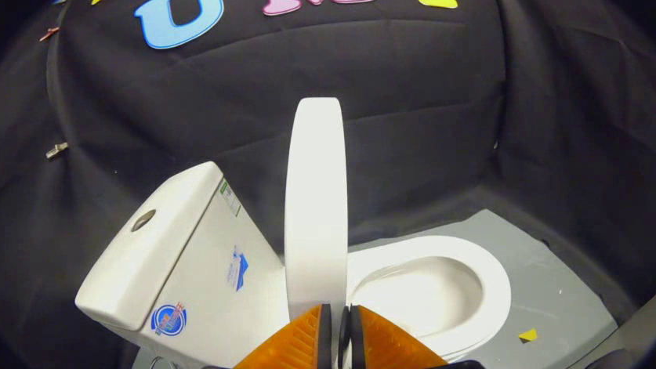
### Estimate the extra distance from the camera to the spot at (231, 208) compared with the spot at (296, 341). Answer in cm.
Roughly 37.9 cm

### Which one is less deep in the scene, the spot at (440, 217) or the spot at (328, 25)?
The spot at (328, 25)

